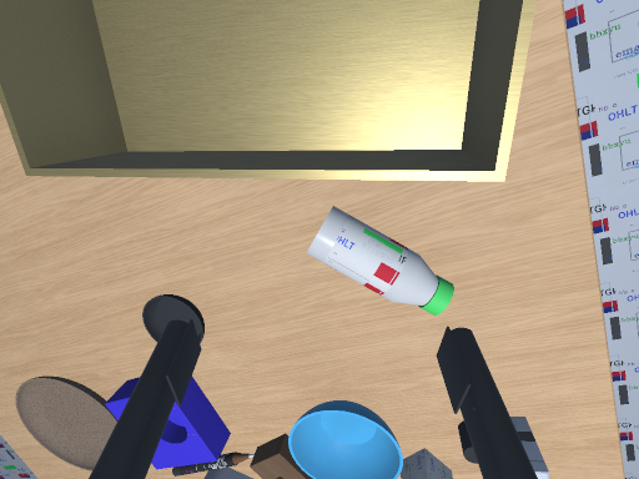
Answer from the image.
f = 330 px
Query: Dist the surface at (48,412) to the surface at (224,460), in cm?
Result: 27.8
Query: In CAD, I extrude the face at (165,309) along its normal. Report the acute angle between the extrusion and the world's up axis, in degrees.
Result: 0
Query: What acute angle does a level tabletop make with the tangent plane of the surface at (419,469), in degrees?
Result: 89
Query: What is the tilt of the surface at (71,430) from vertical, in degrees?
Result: 89
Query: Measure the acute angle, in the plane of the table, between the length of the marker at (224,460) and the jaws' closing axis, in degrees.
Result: 29
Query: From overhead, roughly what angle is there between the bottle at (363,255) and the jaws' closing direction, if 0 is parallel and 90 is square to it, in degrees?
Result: 26
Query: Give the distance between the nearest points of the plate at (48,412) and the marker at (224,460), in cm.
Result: 6.2
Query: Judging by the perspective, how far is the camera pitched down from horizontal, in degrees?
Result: 65
